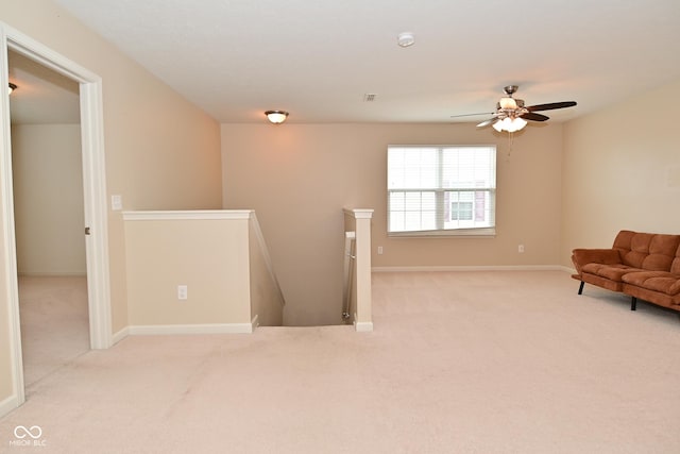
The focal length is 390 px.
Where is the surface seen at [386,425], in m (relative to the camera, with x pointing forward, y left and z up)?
(1.98, -0.23, -1.01)

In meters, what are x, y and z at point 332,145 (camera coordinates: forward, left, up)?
(6.42, 0.13, 1.35)

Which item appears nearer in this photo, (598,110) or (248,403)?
(248,403)

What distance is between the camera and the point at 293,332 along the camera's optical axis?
3441mm

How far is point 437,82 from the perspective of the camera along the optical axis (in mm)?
4234

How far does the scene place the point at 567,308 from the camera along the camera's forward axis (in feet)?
13.5

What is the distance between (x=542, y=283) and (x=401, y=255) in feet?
6.90

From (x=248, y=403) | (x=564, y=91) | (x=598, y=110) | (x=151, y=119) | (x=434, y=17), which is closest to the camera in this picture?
(x=248, y=403)

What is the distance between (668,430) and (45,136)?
8.04 m

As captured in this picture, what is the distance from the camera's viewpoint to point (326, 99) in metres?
4.90

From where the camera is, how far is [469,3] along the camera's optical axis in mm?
2582

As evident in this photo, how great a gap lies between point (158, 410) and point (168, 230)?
65.5 inches

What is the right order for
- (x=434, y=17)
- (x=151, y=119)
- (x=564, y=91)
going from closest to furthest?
(x=434, y=17)
(x=151, y=119)
(x=564, y=91)

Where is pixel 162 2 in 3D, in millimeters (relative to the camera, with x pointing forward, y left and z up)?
(2531, 1154, 1454)

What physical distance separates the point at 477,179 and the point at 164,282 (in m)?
5.03

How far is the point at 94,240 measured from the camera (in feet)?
9.74

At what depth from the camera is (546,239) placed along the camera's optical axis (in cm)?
657

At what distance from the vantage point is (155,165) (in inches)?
154

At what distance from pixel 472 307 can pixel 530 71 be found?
249 centimetres

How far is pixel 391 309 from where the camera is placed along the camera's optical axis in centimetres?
417

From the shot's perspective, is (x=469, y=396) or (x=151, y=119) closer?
(x=469, y=396)

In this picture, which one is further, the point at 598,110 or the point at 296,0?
the point at 598,110

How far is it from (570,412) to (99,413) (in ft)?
8.31
